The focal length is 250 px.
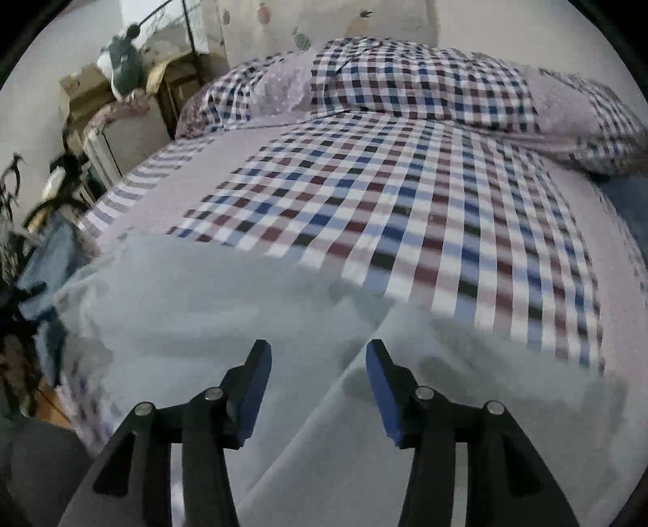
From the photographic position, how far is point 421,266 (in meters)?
0.256

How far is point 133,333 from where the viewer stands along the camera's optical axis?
9.12 inches

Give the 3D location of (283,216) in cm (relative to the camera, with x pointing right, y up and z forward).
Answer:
(-4.8, 8.7, 34.1)

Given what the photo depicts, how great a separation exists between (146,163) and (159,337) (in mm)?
820

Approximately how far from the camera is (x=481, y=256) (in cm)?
25.4

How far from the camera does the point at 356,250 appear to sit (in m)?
0.281

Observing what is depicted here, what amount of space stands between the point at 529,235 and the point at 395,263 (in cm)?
23.3

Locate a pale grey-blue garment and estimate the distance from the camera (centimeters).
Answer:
[227, 307], 24.2 centimeters

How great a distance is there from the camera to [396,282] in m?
0.248

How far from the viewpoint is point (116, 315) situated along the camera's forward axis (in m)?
0.250

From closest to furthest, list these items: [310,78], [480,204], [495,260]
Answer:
[495,260] → [480,204] → [310,78]

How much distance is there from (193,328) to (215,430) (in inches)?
7.53

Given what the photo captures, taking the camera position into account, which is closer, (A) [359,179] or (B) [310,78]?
(A) [359,179]

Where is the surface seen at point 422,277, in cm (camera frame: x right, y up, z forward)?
(11.0, 0.2, 24.7)

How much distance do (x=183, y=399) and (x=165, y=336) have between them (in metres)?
0.075

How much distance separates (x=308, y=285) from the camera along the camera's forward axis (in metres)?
0.251

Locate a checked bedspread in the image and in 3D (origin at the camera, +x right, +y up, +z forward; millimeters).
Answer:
[405, 211], at (118, 91, 315)

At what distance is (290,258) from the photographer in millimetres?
285
